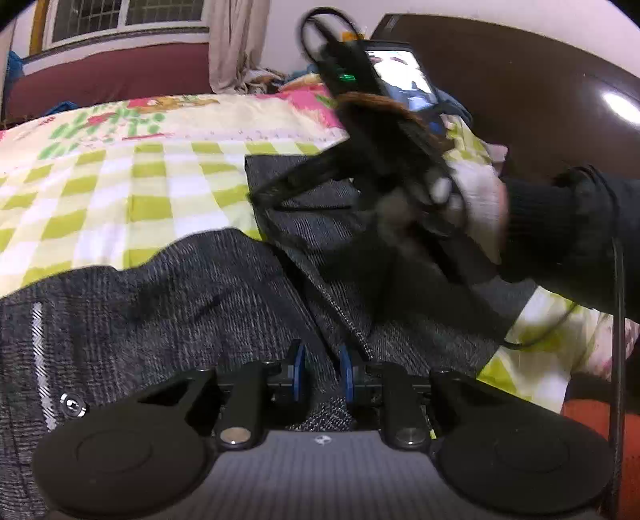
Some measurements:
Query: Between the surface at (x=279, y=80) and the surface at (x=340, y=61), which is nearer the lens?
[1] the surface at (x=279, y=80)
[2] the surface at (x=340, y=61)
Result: [2] the surface at (x=340, y=61)
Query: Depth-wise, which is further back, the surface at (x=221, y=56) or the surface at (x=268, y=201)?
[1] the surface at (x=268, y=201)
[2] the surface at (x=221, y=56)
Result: [2] the surface at (x=221, y=56)
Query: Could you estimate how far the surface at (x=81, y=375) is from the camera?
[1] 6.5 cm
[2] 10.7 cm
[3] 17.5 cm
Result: [2] 10.7 cm
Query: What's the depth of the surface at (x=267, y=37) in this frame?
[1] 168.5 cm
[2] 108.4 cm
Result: [1] 168.5 cm
